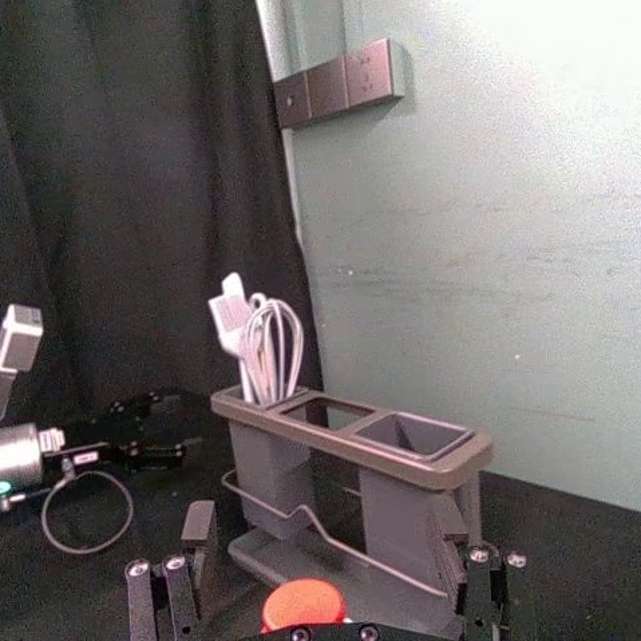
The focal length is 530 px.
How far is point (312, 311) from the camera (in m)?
1.108
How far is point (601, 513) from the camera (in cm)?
48.8
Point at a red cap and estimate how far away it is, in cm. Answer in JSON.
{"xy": [305, 600], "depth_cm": 18.8}
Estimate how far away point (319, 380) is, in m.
1.127
